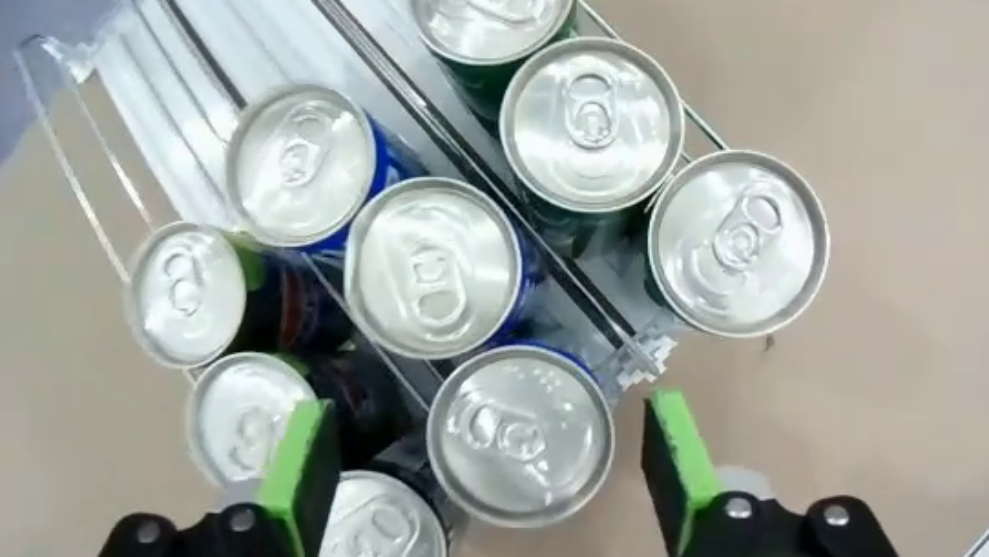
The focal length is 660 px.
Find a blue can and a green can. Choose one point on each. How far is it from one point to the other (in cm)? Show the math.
Blue can: pixel (309, 159), depth ≈ 19.4 cm
Green can: pixel (592, 114), depth ≈ 18.3 cm
Gap in the image plane ≈ 8.5 cm
Depth gap = 19.4 − 18.3 = 1.1 cm
Total distance = √(gap in the image plane² + depth gap²) = √(8.5² + 1.1²) = 8.6 cm
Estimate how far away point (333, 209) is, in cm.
19.1
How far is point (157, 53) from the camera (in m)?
0.364
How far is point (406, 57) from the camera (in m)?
0.338
